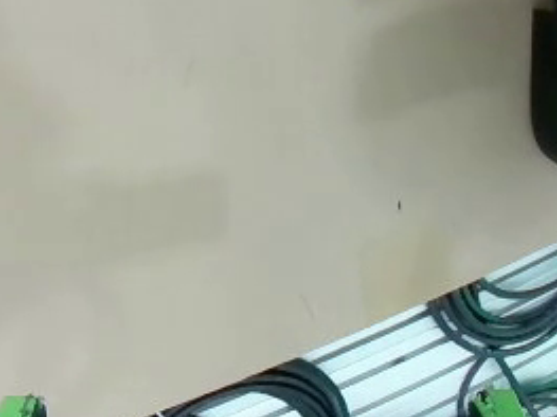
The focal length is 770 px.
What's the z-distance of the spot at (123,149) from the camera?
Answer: 0.261 m
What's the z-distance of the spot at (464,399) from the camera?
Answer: 0.574 m
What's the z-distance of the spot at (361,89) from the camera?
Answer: 0.286 m
